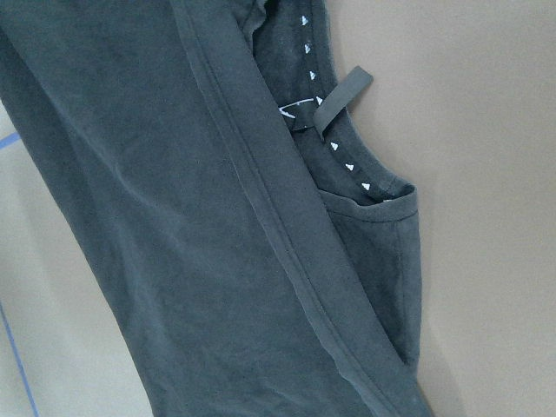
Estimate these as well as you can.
Q1. how far away is pixel 162,126 from the camera in this shot
Give it in cm. Round it. Say it as you would aloud.
A1. Thirty-four centimetres.

Q2. Relative to pixel 512,227, how far back does pixel 157,90 sit, in cm? Round it. Say it as you would aloud.
A2. Seven centimetres.

Q3. Give me the depth of pixel 416,27. Give it in cm. Round it. Say it as you would aloud.
A3. Twenty-seven centimetres.

Q4. How far back from the lens is pixel 211,224, in cm? Round it. Say it as you would aloud.
A4. Thirty-three centimetres.

Q5. I need the actual distance from pixel 211,224 to pixel 314,369, not the on-screen one. Give it in cm. Round it. Say it as you would aloud.
A5. Fifteen centimetres.

Q6. How much is the distance from pixel 512,227 to pixel 416,27, in cm? Round it. Say it as you would aloud.
A6. Fifteen centimetres.

Q7. distance from camera to pixel 67,197, in cm? Round it. Say it as you would aloud.
A7. Thirty-nine centimetres.

